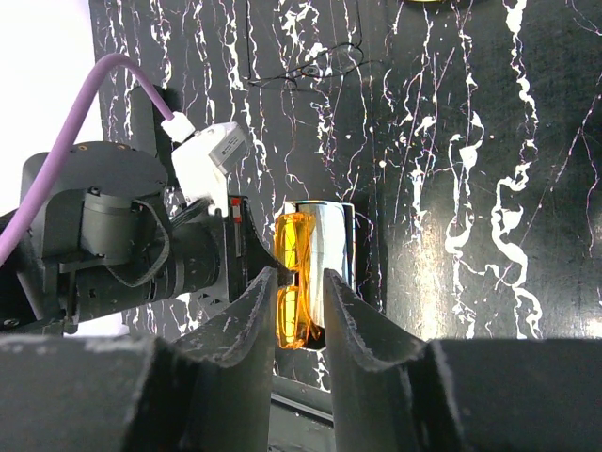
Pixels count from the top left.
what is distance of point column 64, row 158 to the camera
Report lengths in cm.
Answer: 18.4 cm
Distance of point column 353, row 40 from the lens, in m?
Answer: 0.366 m
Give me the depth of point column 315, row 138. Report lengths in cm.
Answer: 40.7 cm
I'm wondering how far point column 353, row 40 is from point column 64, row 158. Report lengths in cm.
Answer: 29.2 cm
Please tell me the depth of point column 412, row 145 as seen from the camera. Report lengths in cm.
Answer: 33.9 cm
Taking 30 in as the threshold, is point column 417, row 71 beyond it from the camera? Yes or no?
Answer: No
